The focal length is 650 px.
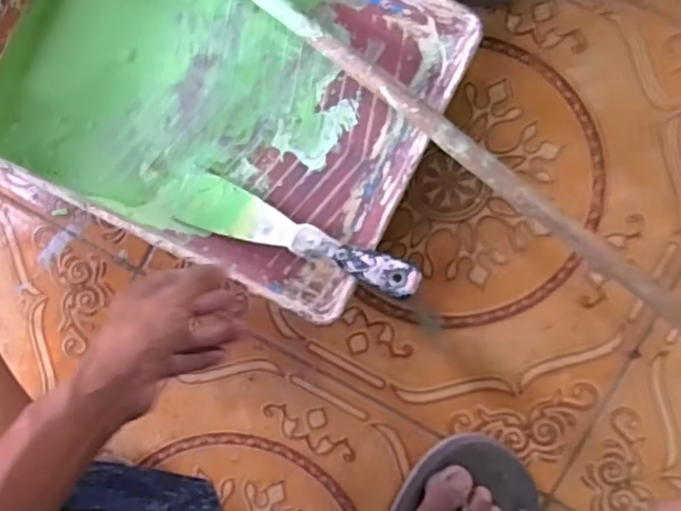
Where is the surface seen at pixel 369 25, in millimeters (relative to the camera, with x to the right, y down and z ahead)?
(19, -192, 556)

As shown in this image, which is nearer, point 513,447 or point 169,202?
point 169,202

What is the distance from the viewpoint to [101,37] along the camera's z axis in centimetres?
53.9

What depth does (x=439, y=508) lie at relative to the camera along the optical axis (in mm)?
584

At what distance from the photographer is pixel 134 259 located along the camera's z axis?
57.1 cm

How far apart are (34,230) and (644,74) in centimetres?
54.9

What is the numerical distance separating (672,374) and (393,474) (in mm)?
246

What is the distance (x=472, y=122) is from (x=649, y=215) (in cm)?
16.4

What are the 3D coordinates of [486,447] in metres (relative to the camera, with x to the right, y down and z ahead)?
(0.112, 0.159, 0.599)

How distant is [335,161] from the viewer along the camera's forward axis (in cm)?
55.7

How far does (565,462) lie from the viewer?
62.7 cm

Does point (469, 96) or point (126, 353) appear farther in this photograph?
point (469, 96)

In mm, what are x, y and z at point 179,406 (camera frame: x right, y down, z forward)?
(-151, 137, 583)

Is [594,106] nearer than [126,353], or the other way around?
[126,353]

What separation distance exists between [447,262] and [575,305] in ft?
0.357

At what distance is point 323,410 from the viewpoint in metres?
0.600

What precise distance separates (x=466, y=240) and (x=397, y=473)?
21.2cm

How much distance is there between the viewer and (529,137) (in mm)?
617

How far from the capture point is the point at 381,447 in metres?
0.606

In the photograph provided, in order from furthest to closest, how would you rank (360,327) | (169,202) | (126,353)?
(360,327) > (169,202) > (126,353)

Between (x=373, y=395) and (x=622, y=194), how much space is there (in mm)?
271

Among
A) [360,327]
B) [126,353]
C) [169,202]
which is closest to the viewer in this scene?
[126,353]

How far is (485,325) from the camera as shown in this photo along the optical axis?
24.15 inches
